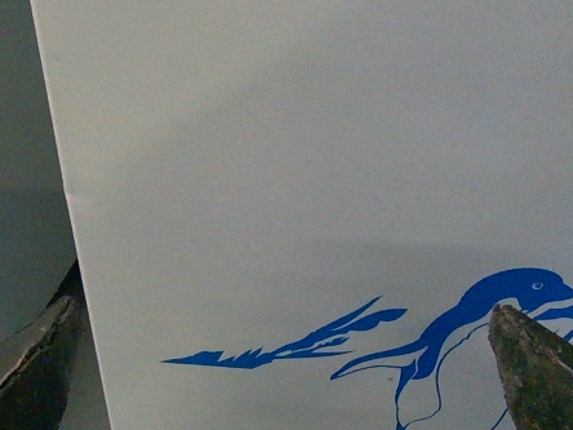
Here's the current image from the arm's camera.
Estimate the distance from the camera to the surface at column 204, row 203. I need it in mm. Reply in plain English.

I'd say 203 mm.

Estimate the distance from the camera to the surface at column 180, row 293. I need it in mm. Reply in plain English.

I'd say 227 mm.

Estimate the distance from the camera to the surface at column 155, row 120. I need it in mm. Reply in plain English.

I'd say 184 mm.

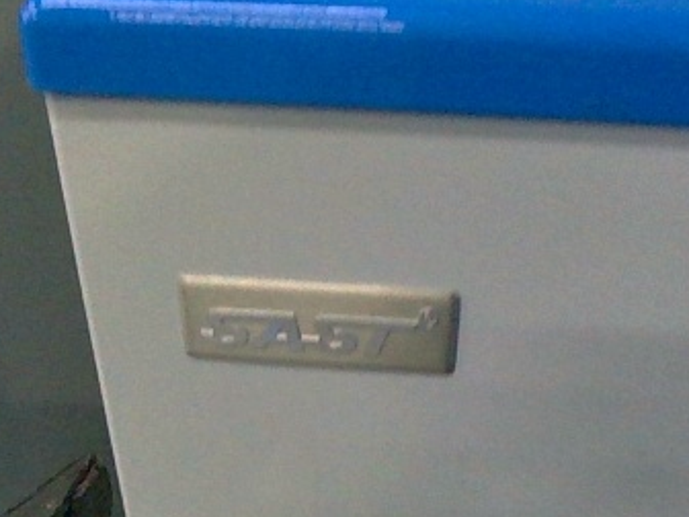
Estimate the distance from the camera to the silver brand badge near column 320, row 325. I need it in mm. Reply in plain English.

I'd say 231 mm.

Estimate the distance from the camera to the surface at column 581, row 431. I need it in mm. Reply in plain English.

I'd say 233 mm.

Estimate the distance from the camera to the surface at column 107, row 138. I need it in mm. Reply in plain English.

I'd say 218 mm.

